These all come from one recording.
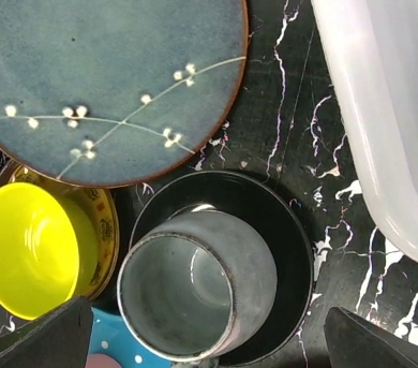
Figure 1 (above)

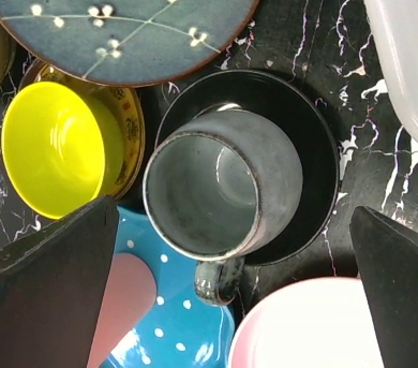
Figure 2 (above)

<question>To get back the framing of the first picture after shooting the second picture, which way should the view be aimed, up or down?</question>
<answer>up</answer>
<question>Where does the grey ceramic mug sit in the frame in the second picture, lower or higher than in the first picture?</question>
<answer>higher</answer>
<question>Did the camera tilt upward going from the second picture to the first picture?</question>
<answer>yes</answer>
